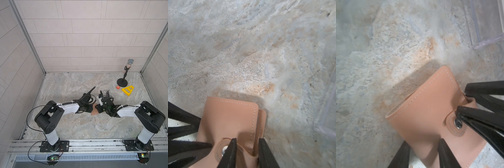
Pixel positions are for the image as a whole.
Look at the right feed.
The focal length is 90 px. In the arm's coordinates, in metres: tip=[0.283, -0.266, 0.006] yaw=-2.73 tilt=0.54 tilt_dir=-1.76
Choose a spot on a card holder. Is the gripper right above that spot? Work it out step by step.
Card holder: at (424, 109)
Where the gripper would land: (423, 142)
Error right in the picture ~ -0.001 m
Error up in the picture ~ 0.034 m
Picture right, in the arm's axes = (cos(yaw), sin(yaw)) = (cos(-2.73), sin(-2.73)) = (-0.916, -0.400)
Picture up, in the arm's axes = (-sin(yaw), cos(yaw)) = (0.400, -0.916)
Move = error right * picture right + error up * picture up = -0.001 * (-0.916, -0.400) + 0.034 * (0.400, -0.916) = (0.015, -0.031) m
Goal = tip + move = (0.283, -0.266) + (0.015, -0.031) = (0.298, -0.297) m
Distance to move = sqrt(0.015**2 + (-0.031)**2) = 0.034 m
Lined up (within 0.02 m)? 0.034 >= 0.02, so no
